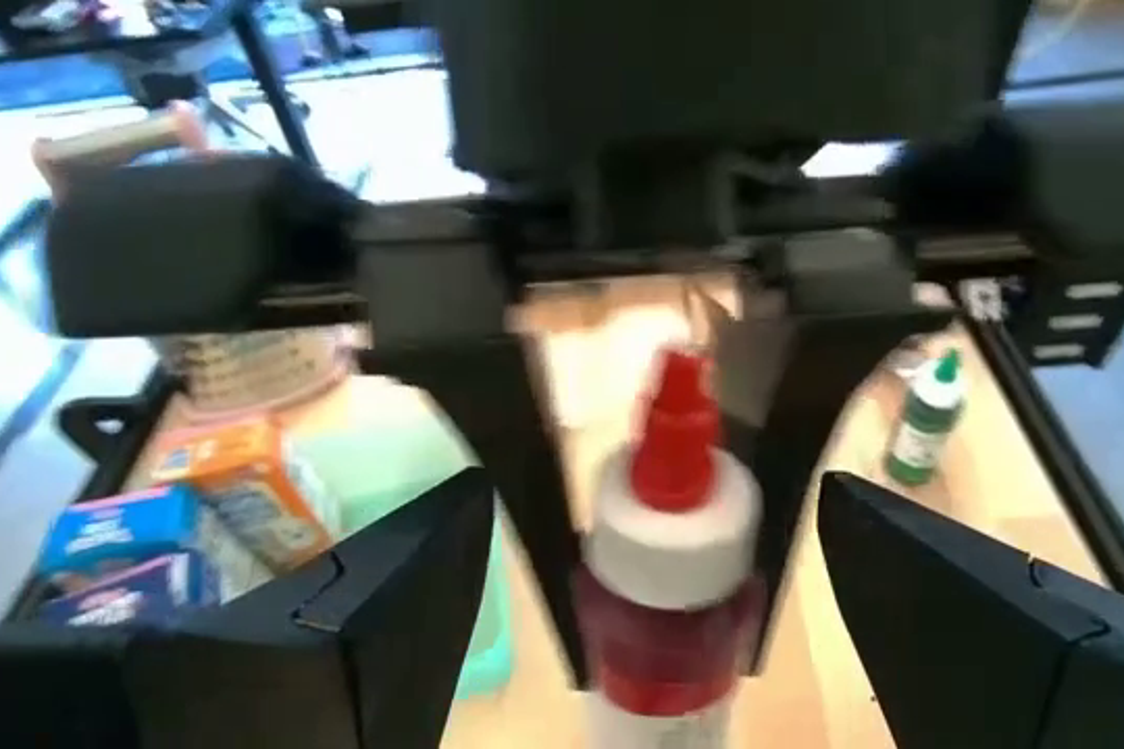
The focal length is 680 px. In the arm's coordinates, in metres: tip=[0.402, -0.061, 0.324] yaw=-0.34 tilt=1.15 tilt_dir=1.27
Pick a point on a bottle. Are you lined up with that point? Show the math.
Bottle: pixel (671, 591)
Going straight down, the gripper lands at: (653, 498)
Error right in the picture ≈ 0.002 m
Error up in the picture ≈ -0.013 m
Picture right, in the arm's axes = (cos(yaw), sin(yaw)) = (cos(-0.34), sin(-0.34)) = (0.943, -0.333)
Picture up, in the arm's axes = (-sin(yaw), cos(yaw)) = (0.333, 0.943)
Move = error right × picture right + error up × picture up = 0.002 × (0.943, -0.333) + (-0.013) × (0.333, 0.943) = (-0.002, -0.013) m
New position = tip + move = (0.402, -0.061) + (-0.002, -0.013) = (0.400, -0.074) m
Distance to move = √((-0.002)² + (-0.013)²) = 0.013 m
Lined up (within 0.02 m)? 0.013 < 0.02, so yes
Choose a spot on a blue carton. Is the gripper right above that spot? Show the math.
Blue carton: pixel (152, 591)
Going straight down, the gripper lands at: (653, 498)
Error right in the picture ≈ -0.252 m
Error up in the picture ≈ 0.102 m, after correcting for the viewing angle (in raw pixels, the point is below the landing spot)
Picture right, in the arm's axes = (cos(yaw), sin(yaw)) = (cos(-0.34), sin(-0.34)) = (0.943, -0.333)
Picture up, in the arm's axes = (-sin(yaw), cos(yaw)) = (0.333, 0.943)
Move = error right × picture right + error up × picture up = -0.252 × (0.943, -0.333) + 0.102 × (0.333, 0.943) = (-0.204, 0.180) m
New position = tip + move = (0.402, -0.061) + (-0.204, 0.180) = (0.198, 0.119) m
Distance to move = √((-0.204)² + 0.180²) = 0.272 m
Lined up (within 0.02 m)? 0.272 ≥ 0.02, so no
